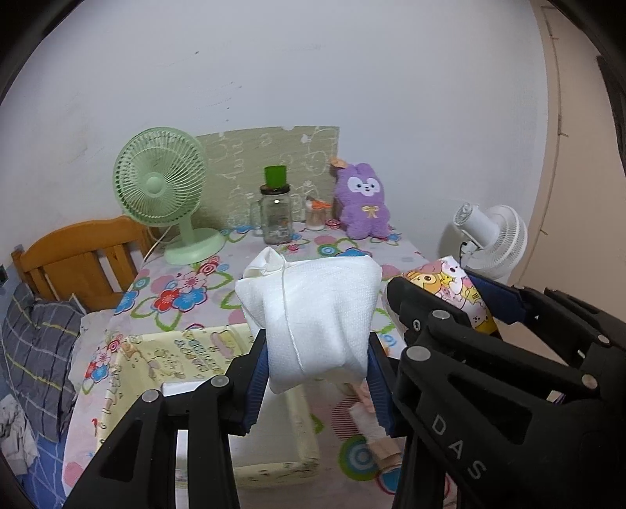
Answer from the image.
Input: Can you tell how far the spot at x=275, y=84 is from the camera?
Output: About 481 mm from the camera.
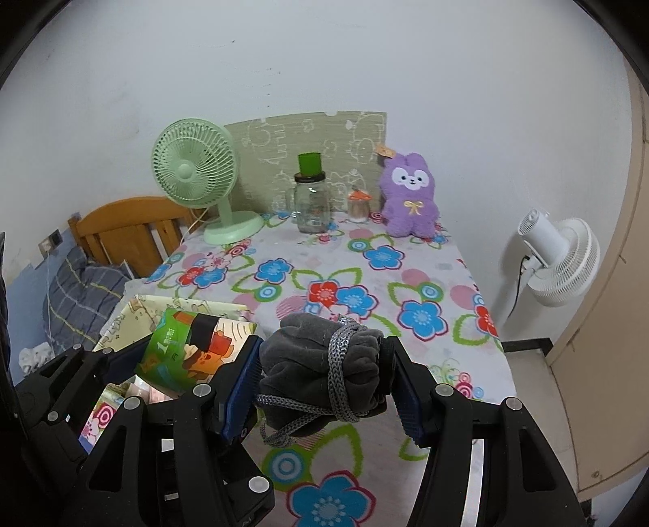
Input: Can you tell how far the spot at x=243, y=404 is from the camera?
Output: About 82 mm from the camera.
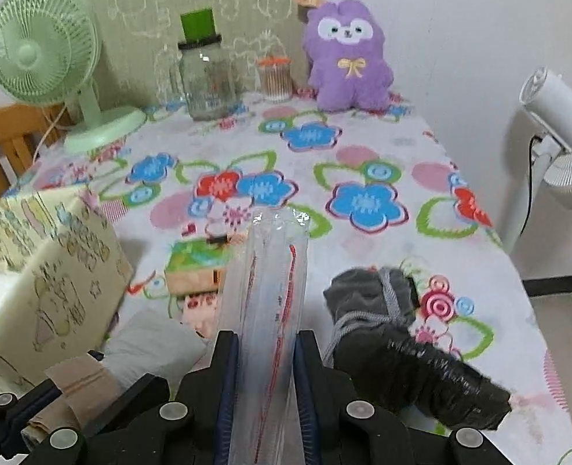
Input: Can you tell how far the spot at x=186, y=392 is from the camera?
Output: About 85 mm from the camera.
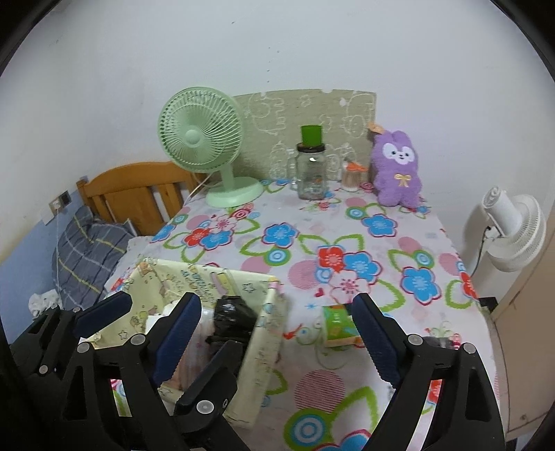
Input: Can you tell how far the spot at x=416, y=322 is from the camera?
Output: About 242 mm from the camera.
